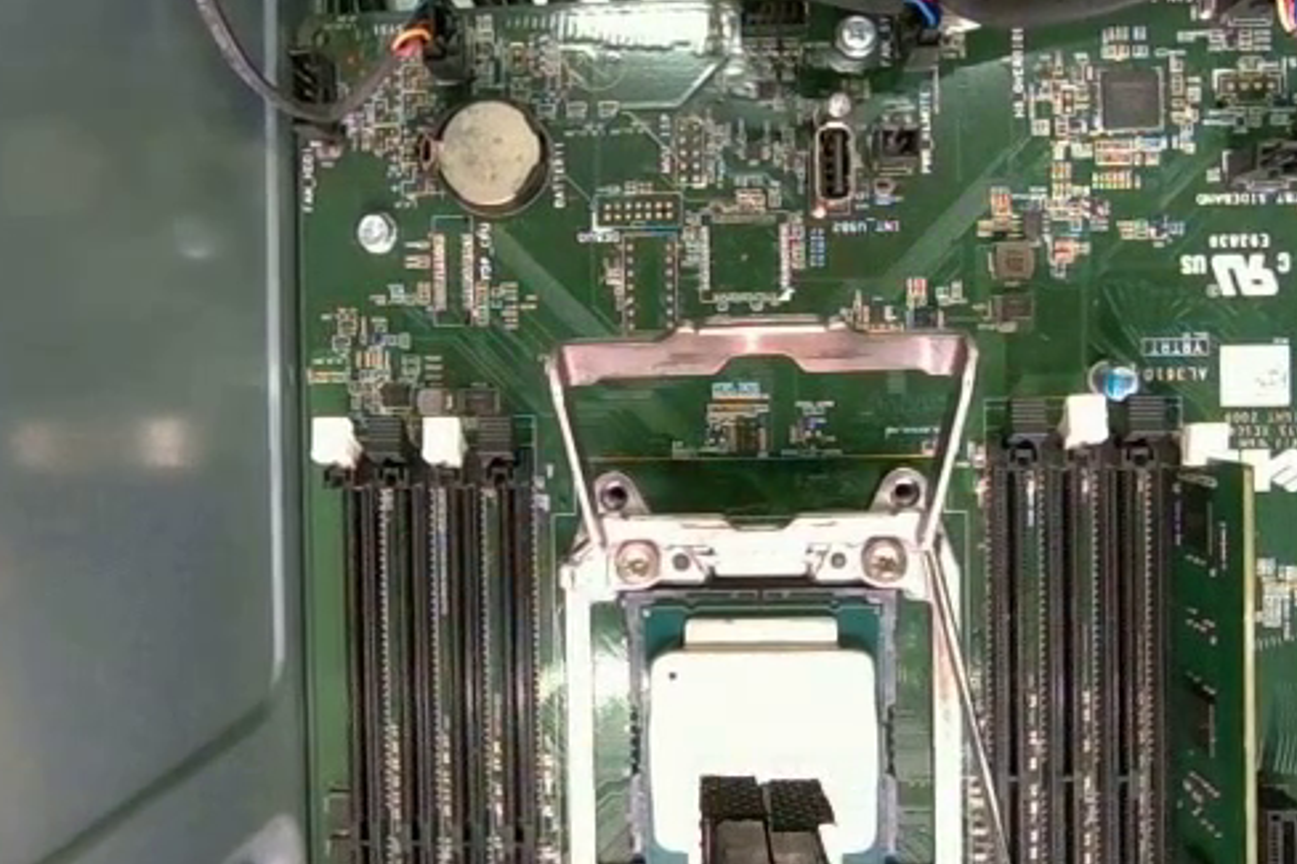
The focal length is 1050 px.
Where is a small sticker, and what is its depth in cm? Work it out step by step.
Pixel: (1253, 370)
Edges: (1221, 376), (1290, 376)
Apparent size = 1290 − 1221 = 69 px
Actual size ≈ 1.3 cm
Distance from the camera = focal length × actual size ÷ apparent size = 1050 × 1.3 ÷ 69 = 19.8 cm
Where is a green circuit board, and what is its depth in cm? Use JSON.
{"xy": [1165, 192], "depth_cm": 19.9}
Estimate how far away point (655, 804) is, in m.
0.198
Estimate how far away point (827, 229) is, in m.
0.203
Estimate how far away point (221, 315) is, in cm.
18.4
